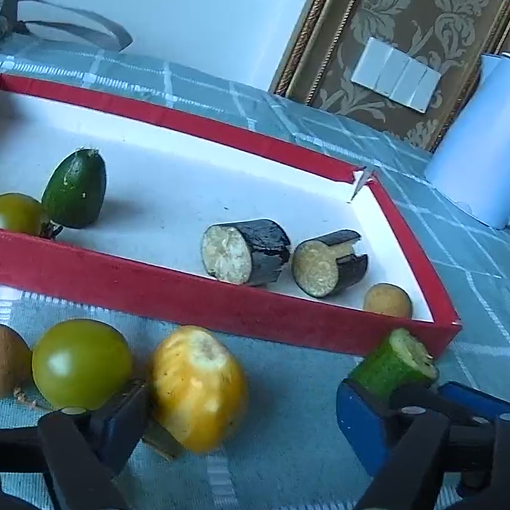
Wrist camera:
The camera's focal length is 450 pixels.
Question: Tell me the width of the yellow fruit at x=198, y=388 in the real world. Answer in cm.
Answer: 4 cm

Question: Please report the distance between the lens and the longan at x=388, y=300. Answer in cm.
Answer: 25 cm

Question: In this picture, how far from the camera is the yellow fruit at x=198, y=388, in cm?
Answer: 14 cm

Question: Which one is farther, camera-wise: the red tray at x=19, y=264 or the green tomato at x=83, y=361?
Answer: The red tray

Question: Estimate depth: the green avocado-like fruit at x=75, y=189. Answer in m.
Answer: 0.21 m

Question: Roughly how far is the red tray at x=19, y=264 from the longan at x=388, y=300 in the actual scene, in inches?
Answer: 8 in

